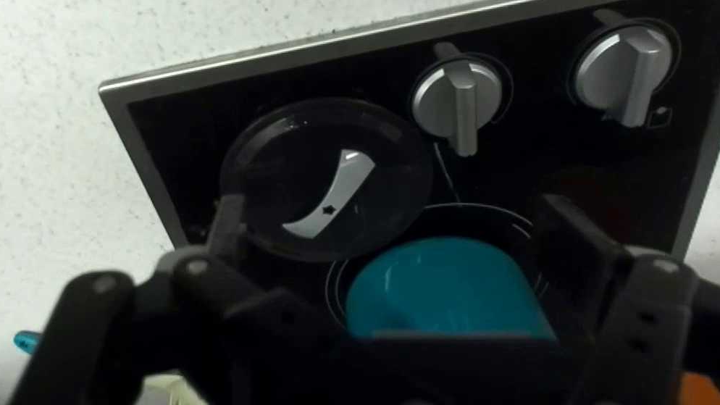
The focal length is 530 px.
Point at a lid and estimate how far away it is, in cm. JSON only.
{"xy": [311, 169], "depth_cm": 27.3}
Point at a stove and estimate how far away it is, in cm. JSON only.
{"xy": [536, 152], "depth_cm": 27.5}
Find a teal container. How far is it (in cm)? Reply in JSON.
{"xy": [449, 289], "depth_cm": 27.6}
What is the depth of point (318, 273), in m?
0.329
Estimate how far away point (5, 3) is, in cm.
22.8
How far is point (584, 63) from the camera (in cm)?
23.9
